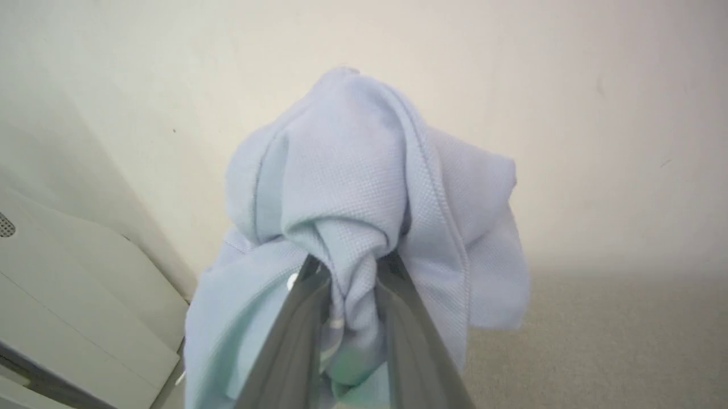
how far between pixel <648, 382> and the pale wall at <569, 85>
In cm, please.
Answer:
33.2
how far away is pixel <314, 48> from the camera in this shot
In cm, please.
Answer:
38.1
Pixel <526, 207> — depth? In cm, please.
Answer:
44.4
